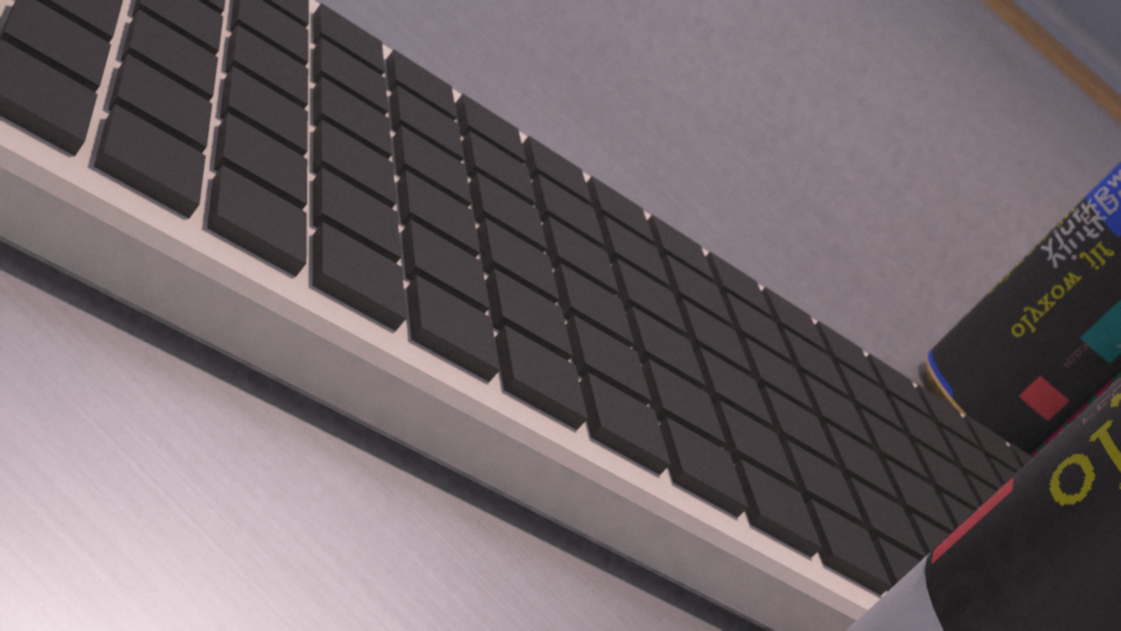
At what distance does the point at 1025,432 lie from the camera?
18.37 inches

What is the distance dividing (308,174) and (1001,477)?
21.5 cm

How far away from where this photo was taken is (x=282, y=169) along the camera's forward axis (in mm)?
261

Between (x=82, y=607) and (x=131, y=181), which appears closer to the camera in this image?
(x=82, y=607)

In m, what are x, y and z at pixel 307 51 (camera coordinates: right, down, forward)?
(-0.051, -0.053, 0.308)

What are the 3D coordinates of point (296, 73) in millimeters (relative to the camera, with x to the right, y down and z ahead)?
(-51, -47, 296)

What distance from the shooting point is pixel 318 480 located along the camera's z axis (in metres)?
0.231

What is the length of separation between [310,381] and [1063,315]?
11.21 inches

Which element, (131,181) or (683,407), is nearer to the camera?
(131,181)

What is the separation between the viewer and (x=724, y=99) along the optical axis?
0.603 meters

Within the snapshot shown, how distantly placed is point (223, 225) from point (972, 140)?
810 millimetres

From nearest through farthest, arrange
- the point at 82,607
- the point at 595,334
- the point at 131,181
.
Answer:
the point at 82,607 → the point at 131,181 → the point at 595,334

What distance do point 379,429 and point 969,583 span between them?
0.096m

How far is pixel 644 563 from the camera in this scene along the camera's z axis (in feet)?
0.897

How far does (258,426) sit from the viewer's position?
0.760 ft

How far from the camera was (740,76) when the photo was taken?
655 mm

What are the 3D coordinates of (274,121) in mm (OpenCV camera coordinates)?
(-51, -34, 273)

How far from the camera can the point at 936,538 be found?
0.335 meters

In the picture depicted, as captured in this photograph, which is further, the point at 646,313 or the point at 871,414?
the point at 871,414

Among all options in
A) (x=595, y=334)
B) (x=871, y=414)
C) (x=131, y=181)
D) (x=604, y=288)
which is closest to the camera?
(x=131, y=181)

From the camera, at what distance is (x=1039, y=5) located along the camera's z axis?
9.895 feet

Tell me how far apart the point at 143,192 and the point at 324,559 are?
62 millimetres

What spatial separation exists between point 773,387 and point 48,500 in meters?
0.187
